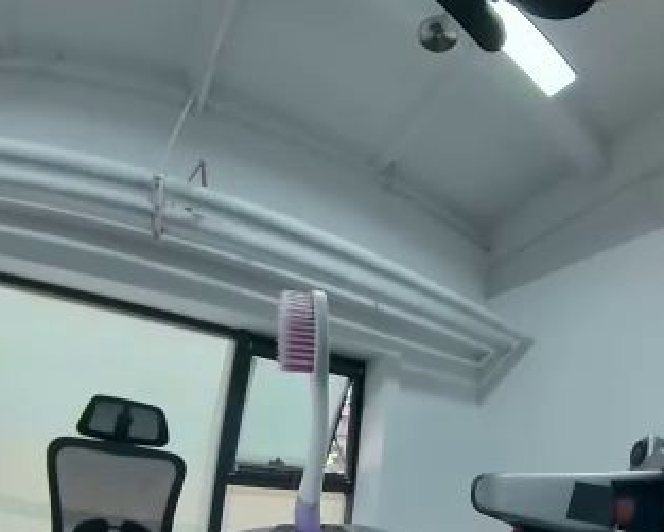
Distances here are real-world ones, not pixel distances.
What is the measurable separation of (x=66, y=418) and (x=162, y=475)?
34.21 inches

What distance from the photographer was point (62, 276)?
4.683 feet

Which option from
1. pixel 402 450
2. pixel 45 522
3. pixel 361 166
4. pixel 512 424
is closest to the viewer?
pixel 45 522

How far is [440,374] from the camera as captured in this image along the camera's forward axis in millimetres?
2278

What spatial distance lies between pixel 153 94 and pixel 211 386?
6.449 ft

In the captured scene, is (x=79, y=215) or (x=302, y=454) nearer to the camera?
(x=79, y=215)

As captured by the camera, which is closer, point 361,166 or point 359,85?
point 359,85

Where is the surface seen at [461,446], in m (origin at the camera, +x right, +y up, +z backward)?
(1.012, -1.289, -2.060)

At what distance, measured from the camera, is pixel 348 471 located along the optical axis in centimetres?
183.8

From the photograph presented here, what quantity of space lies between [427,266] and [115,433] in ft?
7.420

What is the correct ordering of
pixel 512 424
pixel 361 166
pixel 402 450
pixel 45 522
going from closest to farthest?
1. pixel 45 522
2. pixel 402 450
3. pixel 512 424
4. pixel 361 166

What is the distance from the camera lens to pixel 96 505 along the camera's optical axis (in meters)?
0.710

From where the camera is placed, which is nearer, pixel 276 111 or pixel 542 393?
pixel 542 393

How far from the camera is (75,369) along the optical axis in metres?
1.422

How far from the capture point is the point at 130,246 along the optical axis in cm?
157.3

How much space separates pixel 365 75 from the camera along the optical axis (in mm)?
2123

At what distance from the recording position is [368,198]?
8.081 ft

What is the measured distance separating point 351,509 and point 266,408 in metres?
0.921

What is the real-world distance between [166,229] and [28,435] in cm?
136.3

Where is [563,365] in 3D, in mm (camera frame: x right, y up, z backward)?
(1607, -580, -1897)

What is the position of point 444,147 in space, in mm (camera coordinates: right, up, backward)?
(853, 937, -2503)

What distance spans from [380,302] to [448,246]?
3.671 ft

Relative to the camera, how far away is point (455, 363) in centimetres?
241.0
